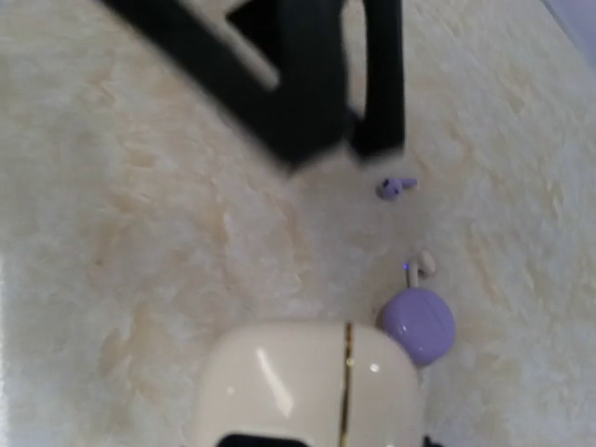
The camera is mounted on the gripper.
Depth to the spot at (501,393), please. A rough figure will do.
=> Looks like 12 inches.
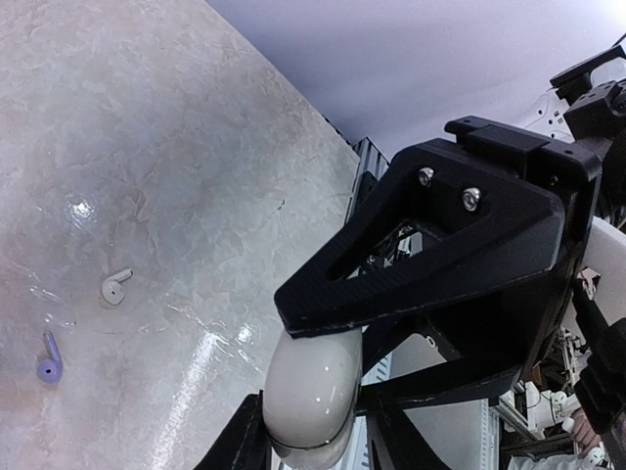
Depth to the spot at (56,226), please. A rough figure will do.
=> Looks like 8 inches.
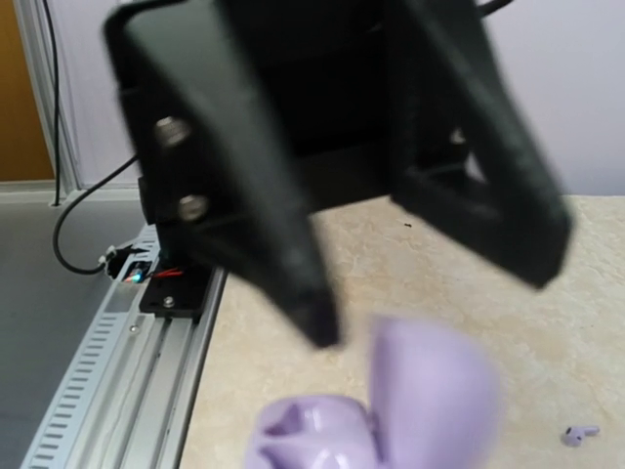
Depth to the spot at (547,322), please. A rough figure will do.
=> Looks like 19 inches.
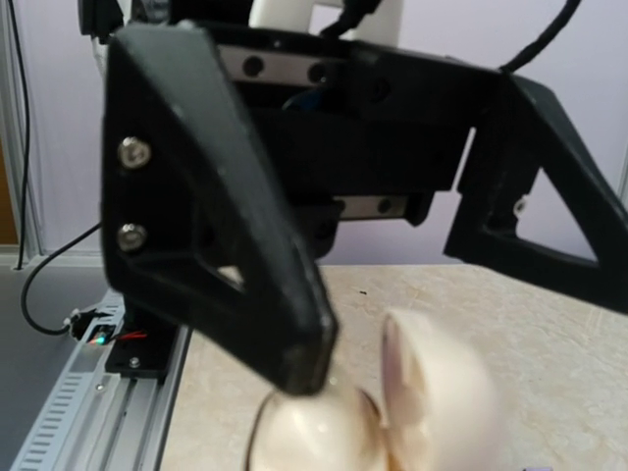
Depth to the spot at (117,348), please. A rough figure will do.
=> Looks like 21 inches.
